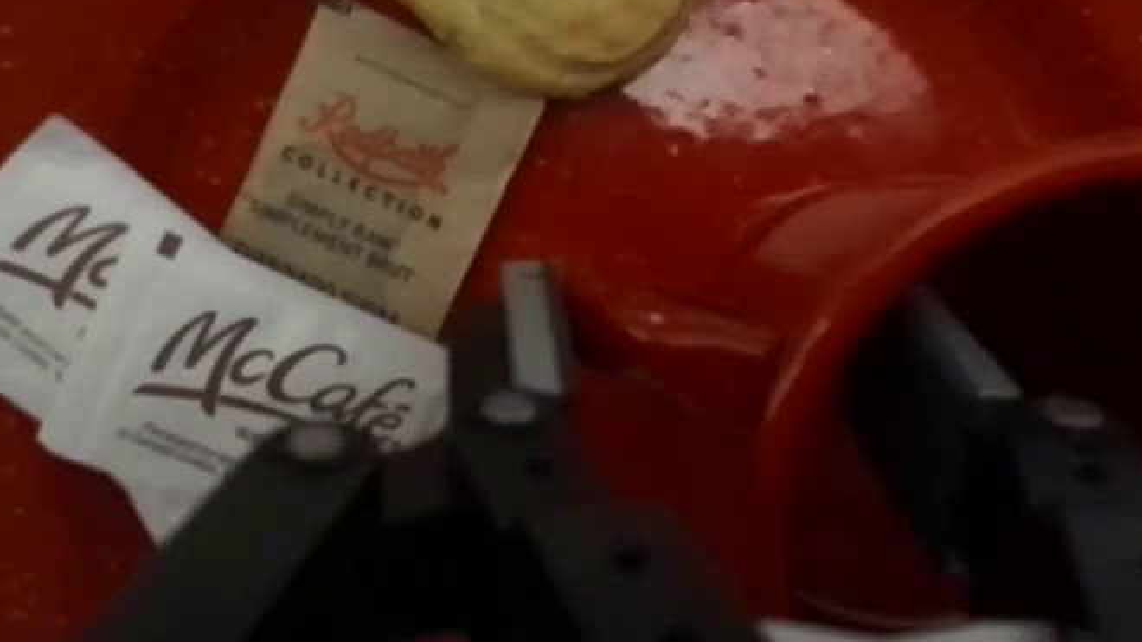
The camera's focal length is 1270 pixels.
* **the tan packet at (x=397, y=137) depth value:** 0.224 m
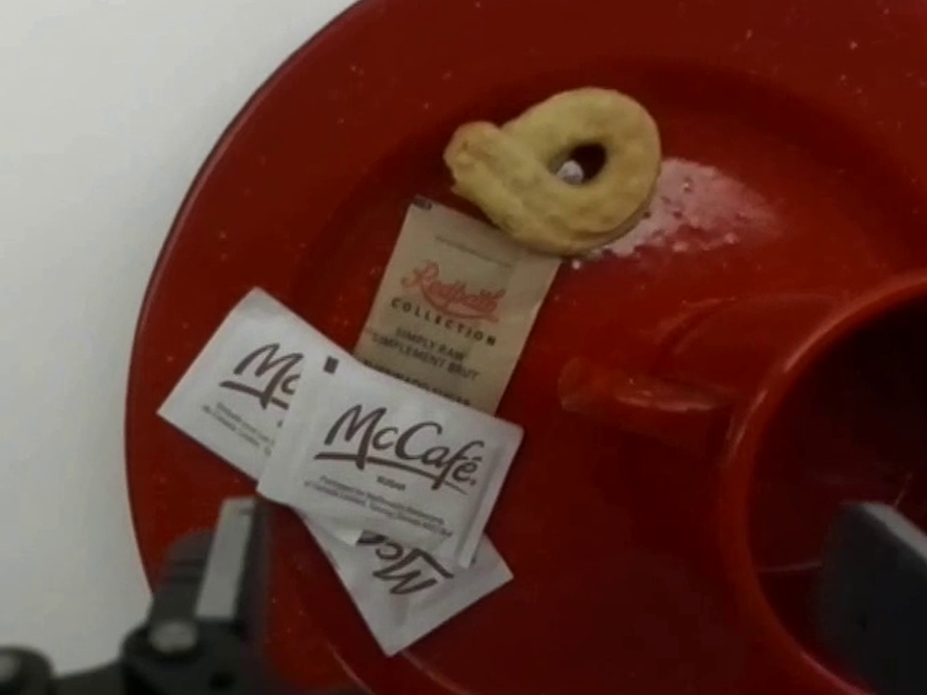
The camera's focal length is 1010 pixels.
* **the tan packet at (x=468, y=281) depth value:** 0.276 m
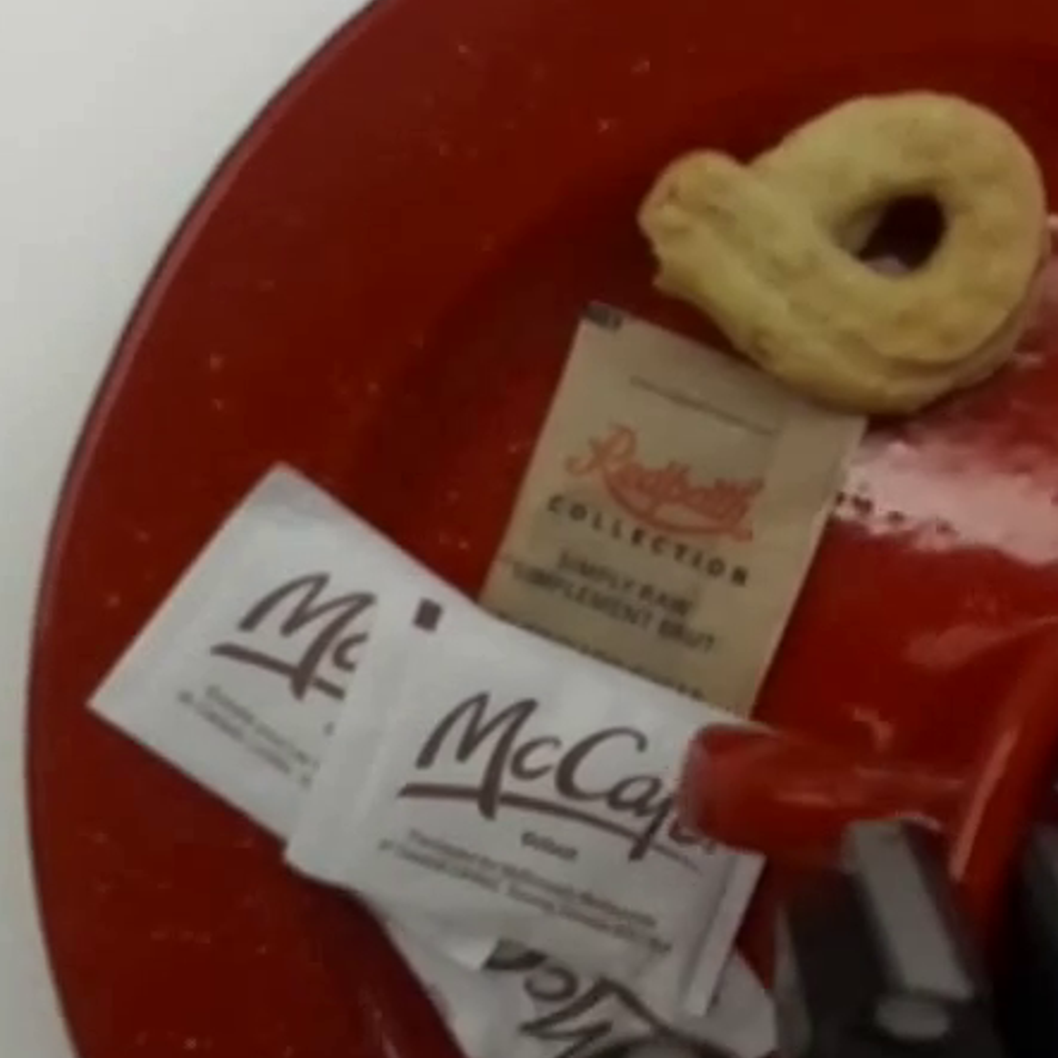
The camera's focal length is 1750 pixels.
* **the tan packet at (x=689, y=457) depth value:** 0.252 m
